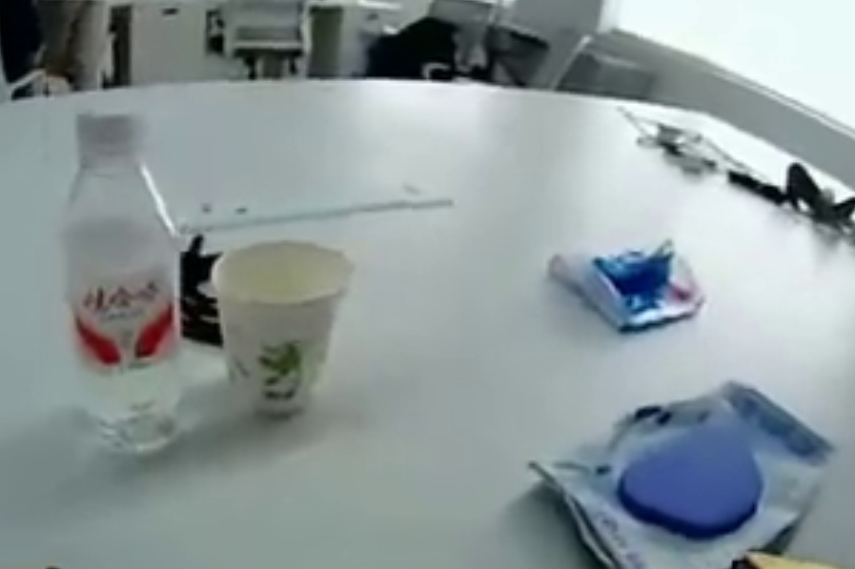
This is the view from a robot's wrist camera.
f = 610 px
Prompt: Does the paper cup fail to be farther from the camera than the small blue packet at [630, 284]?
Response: yes

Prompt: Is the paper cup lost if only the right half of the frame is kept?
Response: yes

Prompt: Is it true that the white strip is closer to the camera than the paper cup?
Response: no

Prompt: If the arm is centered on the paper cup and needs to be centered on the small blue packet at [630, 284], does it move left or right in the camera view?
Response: right

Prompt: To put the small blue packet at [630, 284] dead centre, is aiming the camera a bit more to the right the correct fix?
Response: yes

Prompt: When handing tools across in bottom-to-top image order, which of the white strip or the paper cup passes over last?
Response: the white strip

